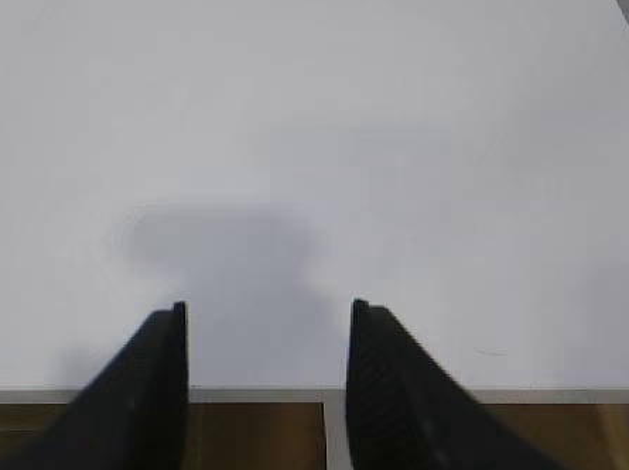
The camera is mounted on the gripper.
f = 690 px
- point (x=40, y=281) z-depth (centimetres): 35.2
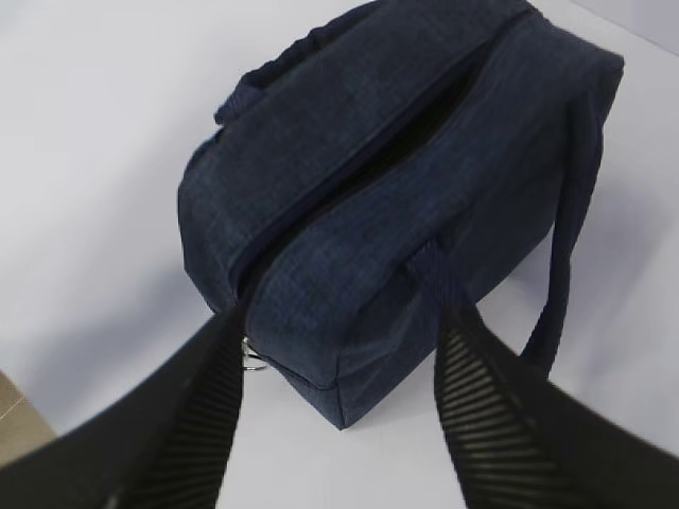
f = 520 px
- point (x=296, y=33) z-depth (centimetres): 50.6
